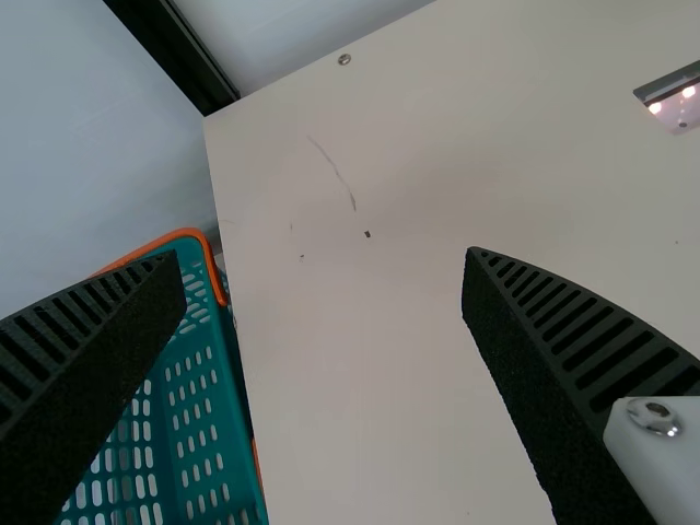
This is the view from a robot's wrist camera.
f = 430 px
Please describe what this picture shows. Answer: The picture shows two black, ridged gripper fingers above a pale, scuffed surface, with a teal basket with an orange rim to the left.
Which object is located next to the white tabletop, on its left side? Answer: A teal plastic basket.
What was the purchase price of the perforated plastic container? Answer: The photo does not show what the container cost, so its price cannot be determined.
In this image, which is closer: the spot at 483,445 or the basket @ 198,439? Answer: The spot at 483,445.
